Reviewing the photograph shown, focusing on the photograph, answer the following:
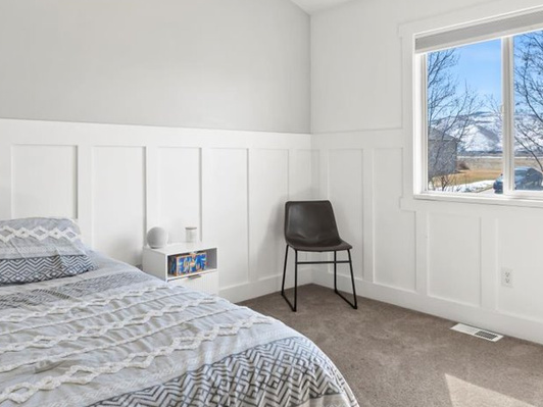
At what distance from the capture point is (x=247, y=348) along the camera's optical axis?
1364mm

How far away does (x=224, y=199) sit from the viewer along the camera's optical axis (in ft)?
11.8

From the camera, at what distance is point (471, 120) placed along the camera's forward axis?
3417mm

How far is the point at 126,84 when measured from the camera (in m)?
3.00

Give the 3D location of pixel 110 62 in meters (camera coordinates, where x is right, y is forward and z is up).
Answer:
(-1.07, 2.92, 0.94)

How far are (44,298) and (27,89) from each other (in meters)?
1.43

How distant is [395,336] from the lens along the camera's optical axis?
3.11 m

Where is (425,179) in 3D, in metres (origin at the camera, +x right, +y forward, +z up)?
(1.18, 3.63, 0.20)

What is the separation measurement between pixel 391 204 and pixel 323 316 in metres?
1.04

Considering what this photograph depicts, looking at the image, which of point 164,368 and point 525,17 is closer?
point 164,368

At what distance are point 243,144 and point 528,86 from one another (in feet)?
6.74

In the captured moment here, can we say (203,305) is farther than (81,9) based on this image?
No

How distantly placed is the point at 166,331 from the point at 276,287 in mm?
2664

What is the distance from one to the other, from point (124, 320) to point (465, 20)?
9.77 ft

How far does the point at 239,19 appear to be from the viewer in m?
3.62

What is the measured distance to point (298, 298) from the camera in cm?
388

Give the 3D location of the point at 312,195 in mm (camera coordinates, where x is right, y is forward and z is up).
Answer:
(373, 4304, 88)

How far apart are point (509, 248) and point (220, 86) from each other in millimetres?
2340

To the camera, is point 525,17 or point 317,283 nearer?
point 525,17

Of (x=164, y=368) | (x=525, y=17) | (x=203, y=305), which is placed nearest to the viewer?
(x=164, y=368)

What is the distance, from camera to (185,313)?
158 centimetres

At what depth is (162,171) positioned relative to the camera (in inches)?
126

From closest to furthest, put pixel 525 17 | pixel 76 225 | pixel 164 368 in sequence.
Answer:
pixel 164 368 < pixel 76 225 < pixel 525 17
